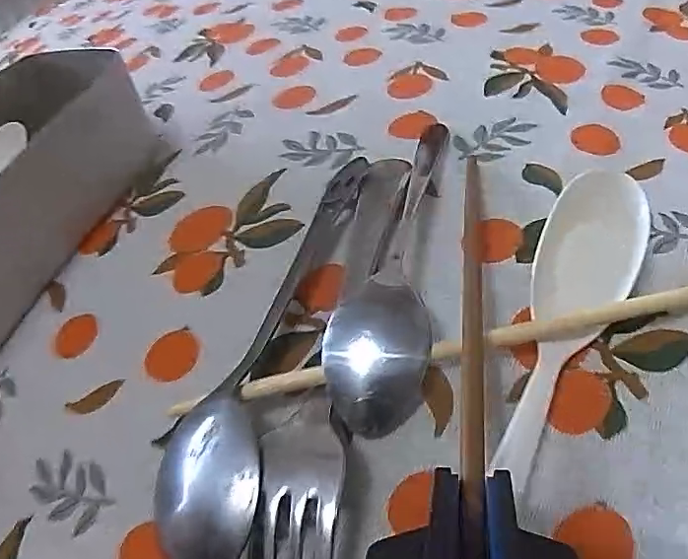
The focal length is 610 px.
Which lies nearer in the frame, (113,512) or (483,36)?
(113,512)

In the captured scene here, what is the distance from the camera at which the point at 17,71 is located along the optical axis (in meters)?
0.301

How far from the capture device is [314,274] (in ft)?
0.684

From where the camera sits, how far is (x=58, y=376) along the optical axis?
20.7cm

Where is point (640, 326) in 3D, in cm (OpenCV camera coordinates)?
(8.8, 1.3, 16.6)

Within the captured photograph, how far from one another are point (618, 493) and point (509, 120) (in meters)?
0.165

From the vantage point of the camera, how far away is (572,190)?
0.183 meters

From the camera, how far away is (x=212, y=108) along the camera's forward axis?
305 mm

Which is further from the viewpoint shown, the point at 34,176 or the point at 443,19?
the point at 443,19

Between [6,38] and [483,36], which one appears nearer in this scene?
[483,36]

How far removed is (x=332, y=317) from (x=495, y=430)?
0.057m

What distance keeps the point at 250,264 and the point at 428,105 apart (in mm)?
110

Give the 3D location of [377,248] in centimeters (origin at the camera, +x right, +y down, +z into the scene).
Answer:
(1.1, -1.0, 20.9)

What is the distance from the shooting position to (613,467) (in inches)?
5.51

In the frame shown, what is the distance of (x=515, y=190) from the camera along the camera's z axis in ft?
0.706

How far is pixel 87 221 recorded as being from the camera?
0.254 metres

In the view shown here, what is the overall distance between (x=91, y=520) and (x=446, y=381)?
0.384ft
